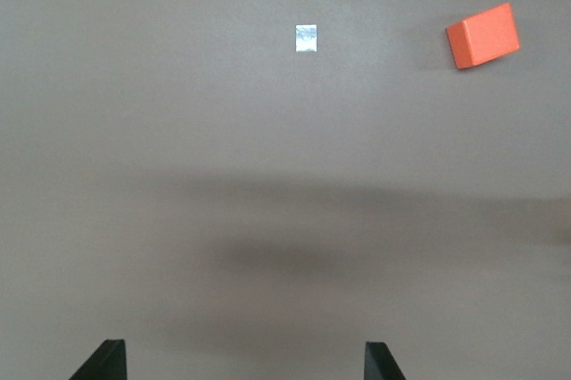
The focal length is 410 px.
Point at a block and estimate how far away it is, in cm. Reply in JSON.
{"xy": [483, 37], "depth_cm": 41.8}
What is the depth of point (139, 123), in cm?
50.5
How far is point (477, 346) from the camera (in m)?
0.556
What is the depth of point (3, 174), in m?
0.534
